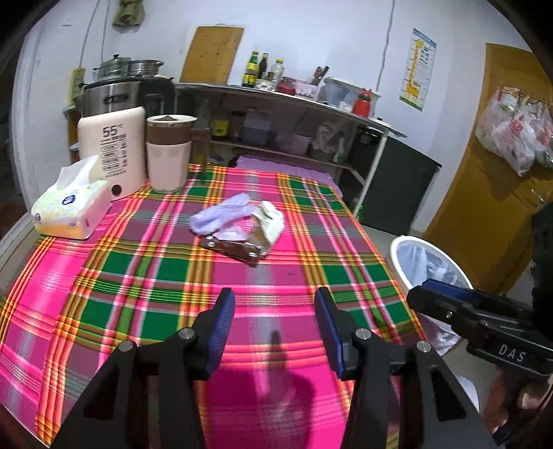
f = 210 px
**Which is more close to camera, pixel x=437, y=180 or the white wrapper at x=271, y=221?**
The white wrapper at x=271, y=221.

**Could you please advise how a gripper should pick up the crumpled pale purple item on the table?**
Pinch a raised fold gently from above and lift it slowly.

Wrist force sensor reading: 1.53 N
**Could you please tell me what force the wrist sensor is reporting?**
1.53 N

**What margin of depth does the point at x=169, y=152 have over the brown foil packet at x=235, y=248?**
About 4.8 centimeters.

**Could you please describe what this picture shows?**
A black gripper reaches over a table with a colourful plaid covering, where a few crumpled items lie near the middle, with containers, a tissue box, a shelf and a lined bin around it.

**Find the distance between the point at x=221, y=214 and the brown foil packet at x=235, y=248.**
About 6.0 centimeters.

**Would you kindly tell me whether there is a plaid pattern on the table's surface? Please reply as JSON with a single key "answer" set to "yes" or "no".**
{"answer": "yes"}

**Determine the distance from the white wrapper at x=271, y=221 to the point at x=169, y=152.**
About 20.6 centimeters.

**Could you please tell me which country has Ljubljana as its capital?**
Slovenia

